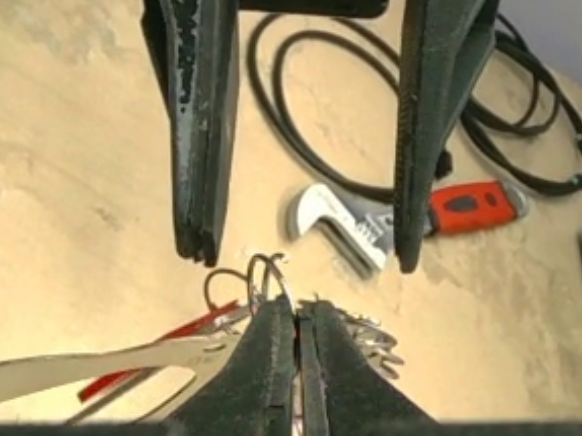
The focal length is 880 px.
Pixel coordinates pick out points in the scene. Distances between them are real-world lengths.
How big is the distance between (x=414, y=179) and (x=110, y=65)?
0.389 m

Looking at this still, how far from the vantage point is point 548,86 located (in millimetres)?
826

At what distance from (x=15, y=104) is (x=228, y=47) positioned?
12.39 inches

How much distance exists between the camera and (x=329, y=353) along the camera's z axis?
0.366 ft

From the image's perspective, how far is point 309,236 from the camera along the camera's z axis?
55.1cm

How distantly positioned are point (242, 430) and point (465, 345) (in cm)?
52.4

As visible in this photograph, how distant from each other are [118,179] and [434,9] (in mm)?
348

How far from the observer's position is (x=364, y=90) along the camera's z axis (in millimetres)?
663

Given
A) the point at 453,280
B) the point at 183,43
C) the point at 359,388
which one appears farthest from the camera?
the point at 453,280

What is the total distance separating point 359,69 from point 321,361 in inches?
22.90

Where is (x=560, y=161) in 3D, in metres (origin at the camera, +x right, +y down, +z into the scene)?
(0.245, -0.052, 0.794)

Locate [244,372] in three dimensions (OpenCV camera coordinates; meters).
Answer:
(-0.005, 0.018, 0.106)

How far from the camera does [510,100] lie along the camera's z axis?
0.793 m

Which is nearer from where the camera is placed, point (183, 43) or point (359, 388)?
point (359, 388)

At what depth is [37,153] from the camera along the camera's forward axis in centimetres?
46.0

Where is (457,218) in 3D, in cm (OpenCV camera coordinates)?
(11.9, -0.1, 63.1)

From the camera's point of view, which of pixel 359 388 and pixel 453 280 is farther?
pixel 453 280

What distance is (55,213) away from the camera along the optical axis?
17.72 inches

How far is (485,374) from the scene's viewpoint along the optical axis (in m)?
0.591

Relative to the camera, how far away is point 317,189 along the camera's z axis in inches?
21.77

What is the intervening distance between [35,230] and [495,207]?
0.361 m

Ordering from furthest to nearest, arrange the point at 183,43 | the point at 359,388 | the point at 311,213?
the point at 311,213 > the point at 183,43 > the point at 359,388
